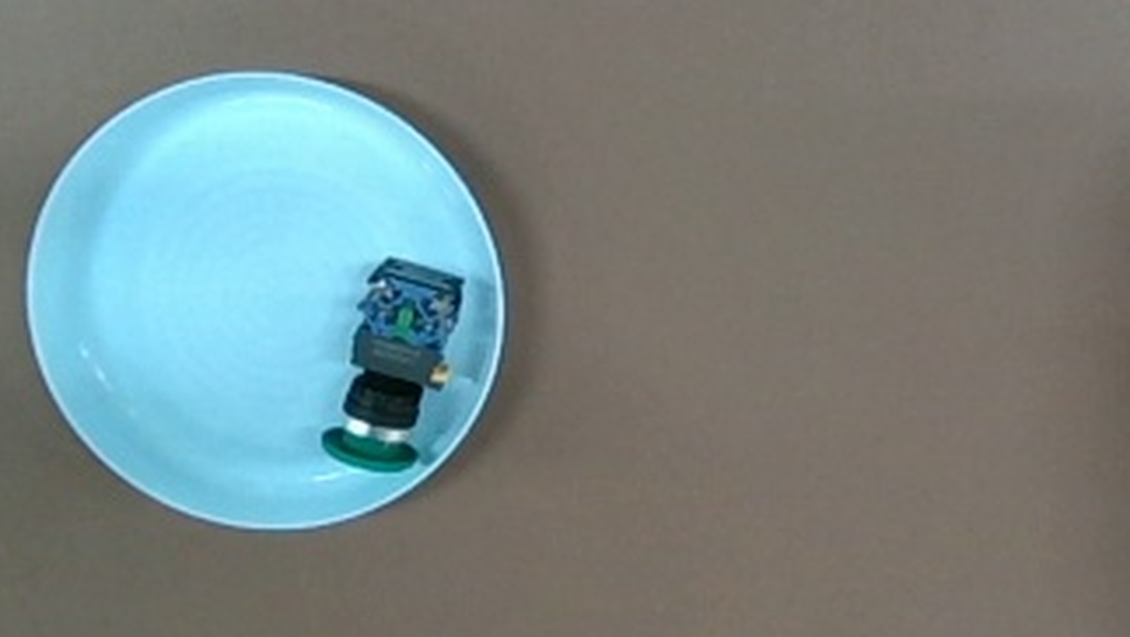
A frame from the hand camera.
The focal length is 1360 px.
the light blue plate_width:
185 millimeters
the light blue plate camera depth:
540 millimeters
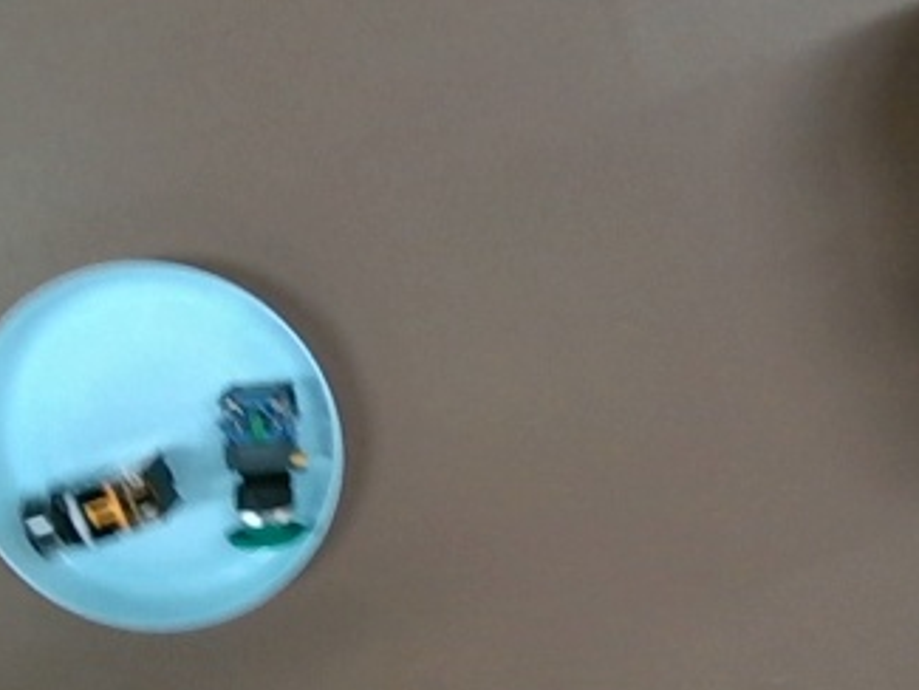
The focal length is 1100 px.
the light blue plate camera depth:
543 millimeters
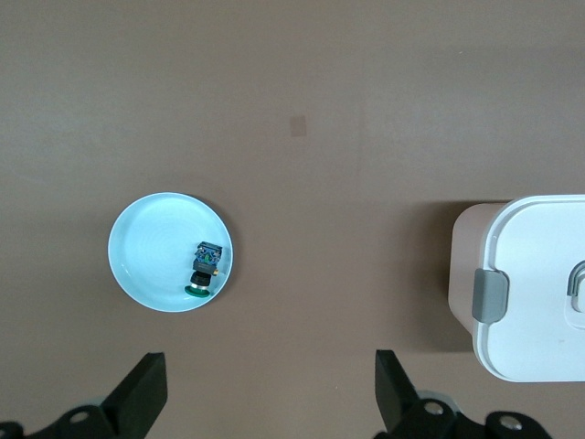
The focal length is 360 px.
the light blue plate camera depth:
539 millimeters
